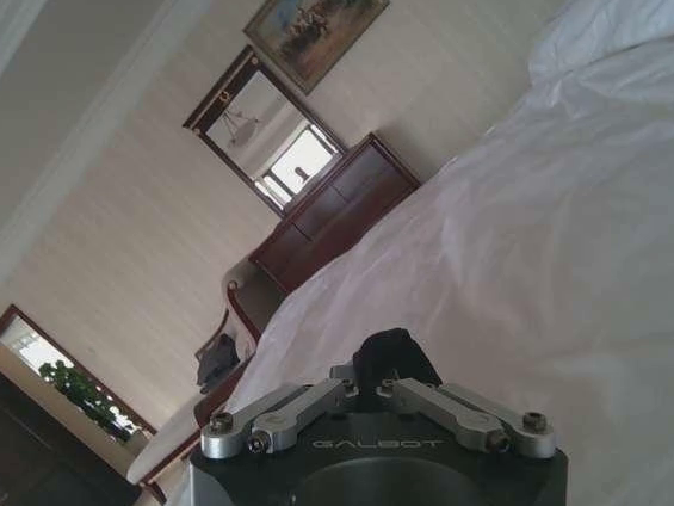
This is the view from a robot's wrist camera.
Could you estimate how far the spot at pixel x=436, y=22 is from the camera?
305 centimetres.
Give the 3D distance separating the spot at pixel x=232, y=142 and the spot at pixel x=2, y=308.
265 centimetres.
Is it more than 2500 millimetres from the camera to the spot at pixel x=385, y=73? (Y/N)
Y.
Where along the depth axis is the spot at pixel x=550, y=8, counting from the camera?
292 centimetres.
